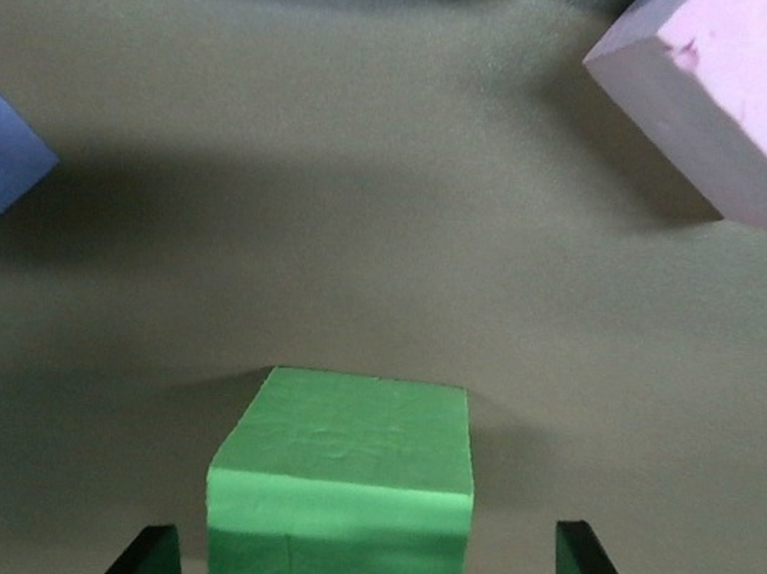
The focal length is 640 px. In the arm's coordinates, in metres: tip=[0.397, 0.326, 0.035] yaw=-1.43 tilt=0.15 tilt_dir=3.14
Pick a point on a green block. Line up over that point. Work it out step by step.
Green block: pixel (338, 500)
Spot straight below the gripper: (369, 530)
Gap right in the image ≈ -0.004 m
Gap up in the image ≈ 0.020 m
Image right, in the arm's axes = (cos(yaw), sin(yaw)) = (cos(-1.43), sin(-1.43)) = (0.140, -0.990)
Image up, in the arm's axes = (-sin(yaw), cos(yaw)) = (0.990, 0.140)
Move = gap right × image right + gap up × image up = -0.004 × (0.140, -0.990) + 0.020 × (0.990, 0.140) = (0.019, 0.007) m
New position = tip + move = (0.397, 0.326) + (0.019, 0.007) = (0.416, 0.333) m
Distance to move = √(0.019² + 0.007²) = 0.02025 m
Lined up before the move (within 0.02 m)? 0.02025 ≥ 0.02, so no
